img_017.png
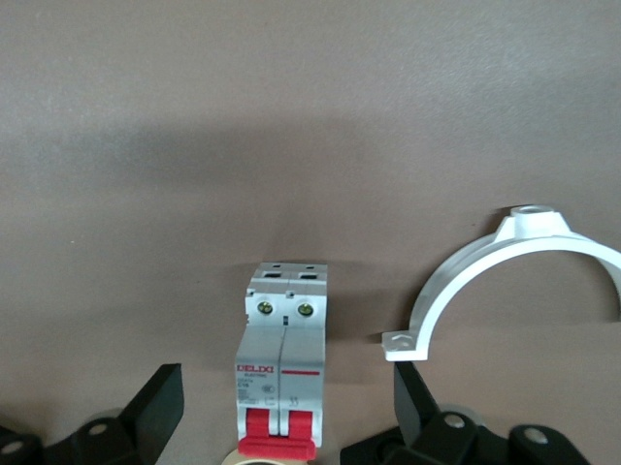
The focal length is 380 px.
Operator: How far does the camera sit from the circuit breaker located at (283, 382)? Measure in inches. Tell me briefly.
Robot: Depth: 5.8 in.
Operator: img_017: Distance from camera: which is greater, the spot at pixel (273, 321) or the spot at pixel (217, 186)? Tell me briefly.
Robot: That's the spot at pixel (217, 186).
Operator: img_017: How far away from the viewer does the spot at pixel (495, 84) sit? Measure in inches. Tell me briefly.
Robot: Its depth is about 6.7 in.
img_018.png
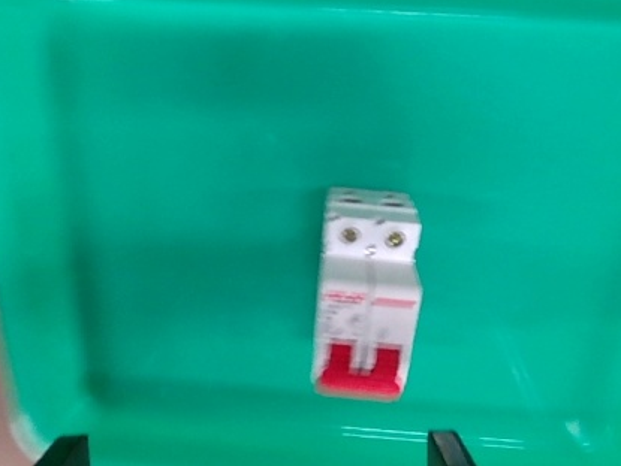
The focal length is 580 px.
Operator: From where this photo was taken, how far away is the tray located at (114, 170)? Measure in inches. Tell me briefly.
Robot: Estimated at 10.5 in.
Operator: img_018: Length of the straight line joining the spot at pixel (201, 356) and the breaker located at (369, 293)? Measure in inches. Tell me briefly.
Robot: It's about 5.1 in.
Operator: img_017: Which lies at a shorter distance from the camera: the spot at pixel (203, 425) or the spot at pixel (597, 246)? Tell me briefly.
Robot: The spot at pixel (597, 246) is nearer.
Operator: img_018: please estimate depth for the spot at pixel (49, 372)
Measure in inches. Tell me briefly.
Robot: 11.4 in from the camera.
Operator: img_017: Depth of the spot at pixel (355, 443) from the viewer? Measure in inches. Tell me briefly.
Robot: Close to 9.3 in.
